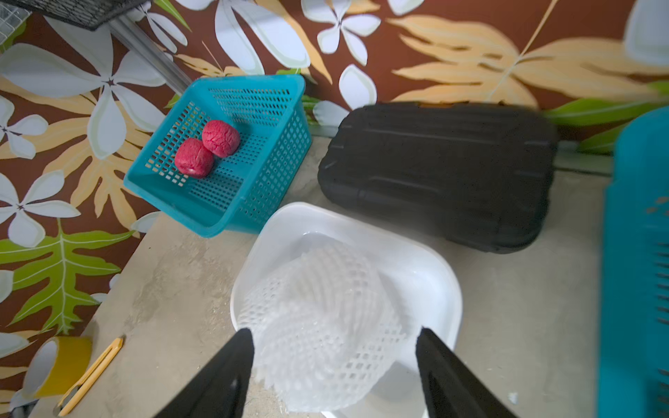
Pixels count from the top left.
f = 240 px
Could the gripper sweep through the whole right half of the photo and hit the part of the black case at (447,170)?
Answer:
yes
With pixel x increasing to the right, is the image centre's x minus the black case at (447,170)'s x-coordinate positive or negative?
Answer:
negative
